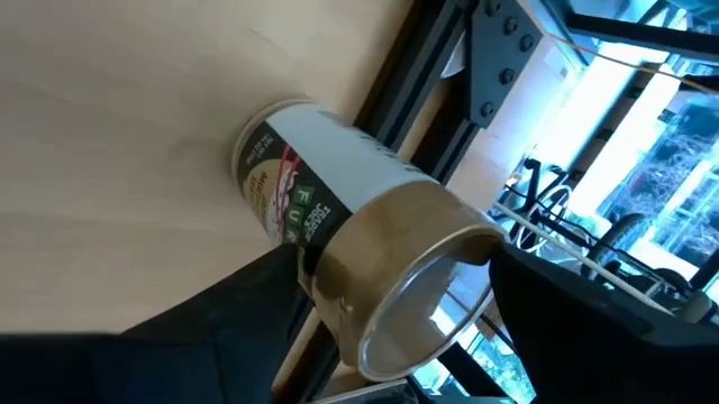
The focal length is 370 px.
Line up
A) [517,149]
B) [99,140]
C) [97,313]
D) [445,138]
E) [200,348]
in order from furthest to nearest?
[517,149] → [445,138] → [97,313] → [99,140] → [200,348]

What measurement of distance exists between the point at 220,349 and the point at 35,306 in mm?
151

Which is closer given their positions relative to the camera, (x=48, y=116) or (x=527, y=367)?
(x=527, y=367)

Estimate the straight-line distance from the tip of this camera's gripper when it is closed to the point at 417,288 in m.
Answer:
0.012

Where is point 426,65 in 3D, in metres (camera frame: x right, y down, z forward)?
(0.034, -0.068, 0.181)

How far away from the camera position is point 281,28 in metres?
0.152

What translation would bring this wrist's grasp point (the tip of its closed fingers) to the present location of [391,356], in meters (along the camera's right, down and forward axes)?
(0.000, 0.028, 0.002)

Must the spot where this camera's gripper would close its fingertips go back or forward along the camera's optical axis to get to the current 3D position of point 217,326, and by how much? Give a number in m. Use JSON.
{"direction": "back", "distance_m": 0.048}

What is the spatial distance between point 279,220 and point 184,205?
6.8 cm

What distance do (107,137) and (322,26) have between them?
0.099 meters

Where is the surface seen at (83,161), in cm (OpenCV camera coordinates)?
(-10.5, -1.6, 13.8)

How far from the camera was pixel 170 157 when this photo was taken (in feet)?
0.506

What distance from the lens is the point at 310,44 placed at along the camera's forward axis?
162 mm

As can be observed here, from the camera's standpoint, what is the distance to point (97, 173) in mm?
143

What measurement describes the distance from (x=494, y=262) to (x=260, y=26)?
0.126 metres

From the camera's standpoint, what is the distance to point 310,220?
0.114m

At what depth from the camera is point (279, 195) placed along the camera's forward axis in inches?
5.00

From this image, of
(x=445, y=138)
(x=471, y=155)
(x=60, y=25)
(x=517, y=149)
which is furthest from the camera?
(x=517, y=149)

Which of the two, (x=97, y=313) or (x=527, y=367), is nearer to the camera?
(x=527, y=367)

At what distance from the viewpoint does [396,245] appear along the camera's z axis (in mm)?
95

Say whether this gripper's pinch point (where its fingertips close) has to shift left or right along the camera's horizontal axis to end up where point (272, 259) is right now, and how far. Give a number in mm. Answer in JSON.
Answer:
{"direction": "left", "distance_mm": 32}

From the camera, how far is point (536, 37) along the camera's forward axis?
201 millimetres

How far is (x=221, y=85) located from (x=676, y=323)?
0.158 m

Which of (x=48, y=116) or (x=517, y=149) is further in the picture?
(x=517, y=149)

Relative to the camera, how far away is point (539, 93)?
0.263m

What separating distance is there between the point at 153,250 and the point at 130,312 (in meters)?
0.038

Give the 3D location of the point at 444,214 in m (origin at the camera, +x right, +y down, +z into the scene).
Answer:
(0.023, 0.003, 0.100)
